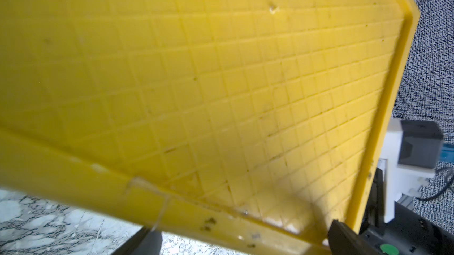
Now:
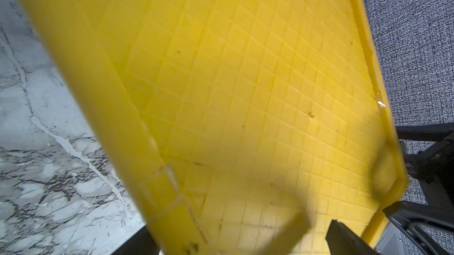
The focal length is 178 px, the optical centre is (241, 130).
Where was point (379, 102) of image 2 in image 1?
moved
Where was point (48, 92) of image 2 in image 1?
hidden
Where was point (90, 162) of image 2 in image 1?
hidden
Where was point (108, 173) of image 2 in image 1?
hidden
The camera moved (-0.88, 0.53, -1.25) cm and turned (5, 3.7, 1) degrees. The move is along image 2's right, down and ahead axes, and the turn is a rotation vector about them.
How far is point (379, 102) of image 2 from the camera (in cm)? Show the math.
Same point in image 1: it moved, so can't triangulate
Estimated depth ≈ 14.6 cm
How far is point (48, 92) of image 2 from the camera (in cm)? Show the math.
Same point in image 1: hidden, so can't triangulate
Estimated depth ≈ 20.5 cm
